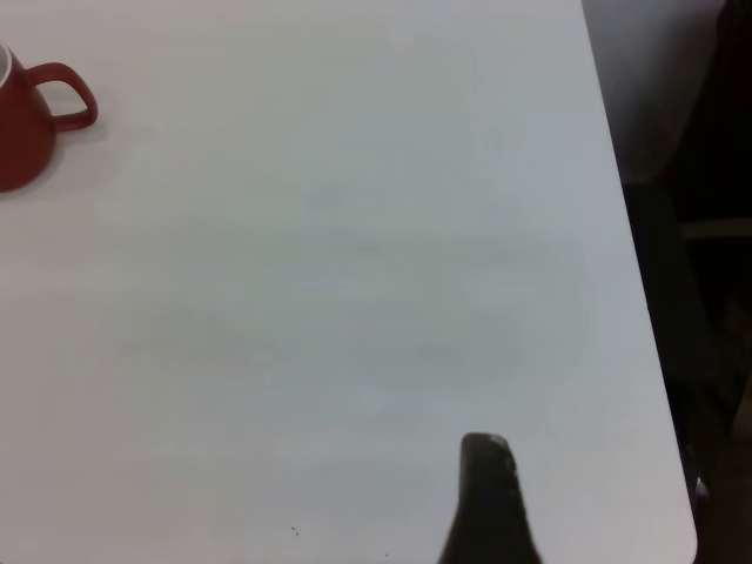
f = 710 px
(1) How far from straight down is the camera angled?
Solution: 28°.
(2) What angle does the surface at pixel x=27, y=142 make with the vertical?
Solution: 2°.
